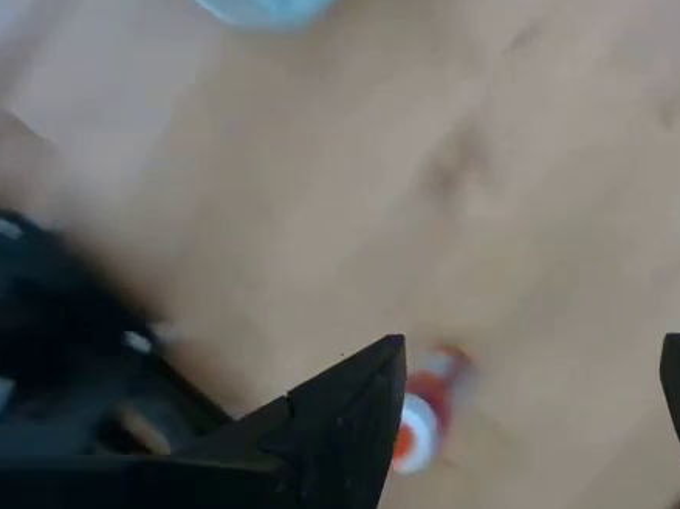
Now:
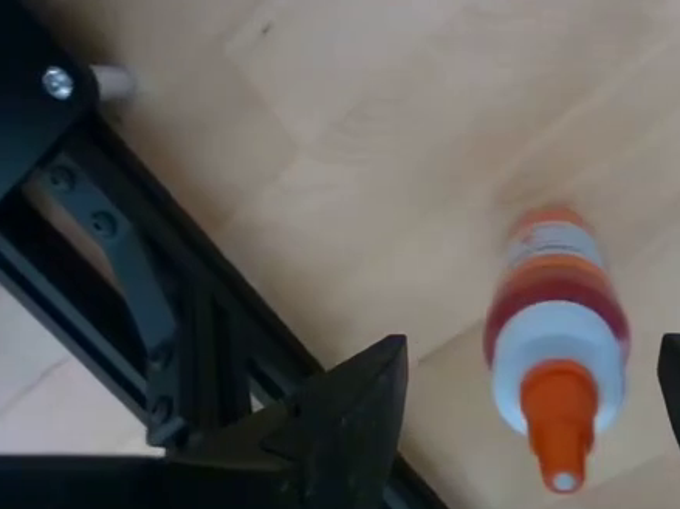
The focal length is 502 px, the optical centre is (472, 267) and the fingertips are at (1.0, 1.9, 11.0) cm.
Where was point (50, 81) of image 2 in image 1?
[131, 342]
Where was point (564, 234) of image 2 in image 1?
[435, 361]
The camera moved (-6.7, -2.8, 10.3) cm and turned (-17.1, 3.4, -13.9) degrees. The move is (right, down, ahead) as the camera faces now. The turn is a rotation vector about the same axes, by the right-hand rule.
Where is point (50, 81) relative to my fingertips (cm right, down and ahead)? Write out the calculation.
Match in image 1: (131, 342)
Lens distortion: small, but there's too little parallax to triangulate reliably
Depth ≈ 16.0 cm
Right of the camera ≈ -13.7 cm
Down from the camera ≈ -6.0 cm
Offset = (right, down, depth) − fingertips = (-13.7, -6.0, 16.0) − (1.0, 1.9, 11.0) = (-14.7, -7.9, 5.0) cm
Would closing now pinch that exact spot? no
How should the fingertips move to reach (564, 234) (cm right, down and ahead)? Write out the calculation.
Match in image 1: (435, 361)
Lens distortion: small
With the camera's turn undone = (435, 361) rotated by (17.1, -3.4, 13.9) degrees = (402, 196)
Shift in x = 402 − 564 = -162 px
Pixels from centre = 402 − 472 = -70 px
Depth = (focal length × move right − pixels from centre × move ahead) / shift = (502 × (-6.7) − (-70) × 10.3) / (-162) = (-3363.4 − (-721)) / (-162) = -2642.4 / (-162) = 16.3 cm
Right of the camera = (x − centre x) × depth / focal length = (564 − 472) × 16.3 / 502 = 3.0 cm
Down from the camera = (y − centre y) × depth / focal length = (234 − 267) × 16.3 / 502 = -1.1 cm
Offset = (right, down, depth) − fingertips = (3.0, -1.1, 16.3) − (1.0, 1.9, 11.0) = (2.0, -3.0, 5.3) cm
Would closing now pinch that exact spot? no
